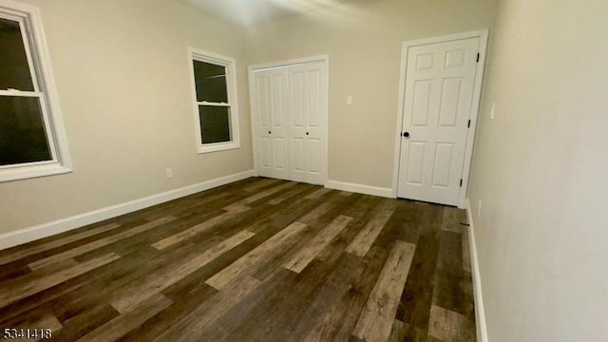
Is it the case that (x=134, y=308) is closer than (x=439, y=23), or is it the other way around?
(x=134, y=308)

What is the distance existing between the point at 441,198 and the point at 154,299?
3237 millimetres

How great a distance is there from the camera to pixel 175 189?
356 centimetres

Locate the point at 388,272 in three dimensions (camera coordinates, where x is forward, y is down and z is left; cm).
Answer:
(185, 76, -63)

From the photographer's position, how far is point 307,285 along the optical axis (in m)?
1.72

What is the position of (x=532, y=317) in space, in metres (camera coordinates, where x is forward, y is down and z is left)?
(0.69, 0.41, -0.64)

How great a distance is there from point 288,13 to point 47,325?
4.15m

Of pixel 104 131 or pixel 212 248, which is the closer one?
pixel 212 248

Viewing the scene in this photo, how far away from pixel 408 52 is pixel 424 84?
439 mm

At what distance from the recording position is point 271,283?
1.74 metres

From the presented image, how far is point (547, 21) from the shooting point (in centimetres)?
90

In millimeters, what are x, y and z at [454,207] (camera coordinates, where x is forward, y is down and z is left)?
(3129, 464, -1912)

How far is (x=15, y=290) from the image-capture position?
1699 mm

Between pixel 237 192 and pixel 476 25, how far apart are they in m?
3.68

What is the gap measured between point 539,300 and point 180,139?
3.85m

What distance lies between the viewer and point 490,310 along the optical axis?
3.84 ft

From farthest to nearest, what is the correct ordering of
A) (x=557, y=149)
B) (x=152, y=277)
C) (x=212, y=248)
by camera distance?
(x=212, y=248) > (x=152, y=277) > (x=557, y=149)

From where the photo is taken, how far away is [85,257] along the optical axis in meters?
2.09

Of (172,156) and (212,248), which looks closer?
(212,248)

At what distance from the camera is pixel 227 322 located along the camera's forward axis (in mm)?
1420

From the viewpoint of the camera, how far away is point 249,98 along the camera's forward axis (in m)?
4.56

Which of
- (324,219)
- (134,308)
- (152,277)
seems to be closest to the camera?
(134,308)

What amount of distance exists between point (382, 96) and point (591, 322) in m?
3.23
